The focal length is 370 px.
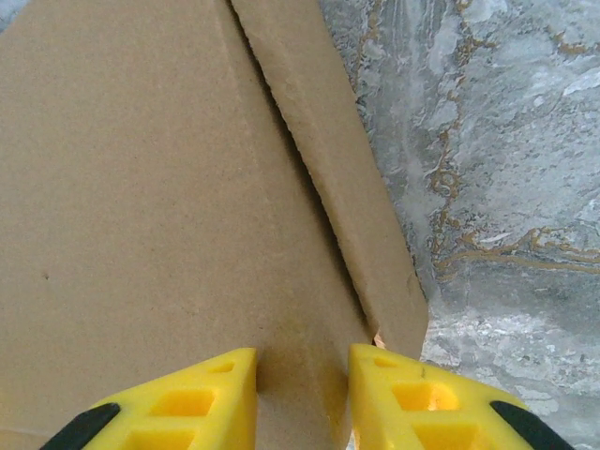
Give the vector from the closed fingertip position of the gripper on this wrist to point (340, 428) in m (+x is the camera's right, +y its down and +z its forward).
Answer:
(0.009, 0.015, -0.003)

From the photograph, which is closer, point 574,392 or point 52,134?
point 52,134

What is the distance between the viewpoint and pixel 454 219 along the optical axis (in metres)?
0.141

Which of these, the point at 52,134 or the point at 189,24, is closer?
the point at 189,24

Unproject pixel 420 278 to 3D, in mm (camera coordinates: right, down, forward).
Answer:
(51, 23, 155)

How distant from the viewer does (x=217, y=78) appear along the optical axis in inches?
3.12

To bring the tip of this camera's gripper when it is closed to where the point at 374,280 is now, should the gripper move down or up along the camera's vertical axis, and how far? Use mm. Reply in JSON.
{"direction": "up", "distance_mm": 18}

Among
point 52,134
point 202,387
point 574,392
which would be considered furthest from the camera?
point 574,392

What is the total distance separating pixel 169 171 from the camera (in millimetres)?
90

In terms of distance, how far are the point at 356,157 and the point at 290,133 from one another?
3.1 cm

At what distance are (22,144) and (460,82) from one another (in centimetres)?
14.7

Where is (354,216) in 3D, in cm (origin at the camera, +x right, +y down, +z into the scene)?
(1.6, -0.3, 10.9)

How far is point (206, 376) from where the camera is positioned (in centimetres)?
7.5

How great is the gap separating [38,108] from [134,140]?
44 mm

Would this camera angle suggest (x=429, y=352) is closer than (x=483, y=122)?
No

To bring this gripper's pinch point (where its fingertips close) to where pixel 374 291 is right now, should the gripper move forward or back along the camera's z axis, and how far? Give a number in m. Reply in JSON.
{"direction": "forward", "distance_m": 0.018}

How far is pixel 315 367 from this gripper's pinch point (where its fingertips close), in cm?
0.8

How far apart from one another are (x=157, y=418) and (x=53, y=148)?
9.0cm

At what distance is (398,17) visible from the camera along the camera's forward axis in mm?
125

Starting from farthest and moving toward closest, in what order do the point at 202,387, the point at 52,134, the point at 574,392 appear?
the point at 574,392, the point at 52,134, the point at 202,387

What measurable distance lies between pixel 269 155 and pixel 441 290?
0.343 ft

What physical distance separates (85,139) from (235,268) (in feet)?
0.192

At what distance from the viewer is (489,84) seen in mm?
121

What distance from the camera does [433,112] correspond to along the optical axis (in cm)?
13.1

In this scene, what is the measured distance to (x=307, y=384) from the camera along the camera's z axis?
8.7 cm

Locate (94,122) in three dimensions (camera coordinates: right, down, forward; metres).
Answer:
(-0.057, -0.028, 0.099)

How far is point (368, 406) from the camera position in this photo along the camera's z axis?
2.71 inches
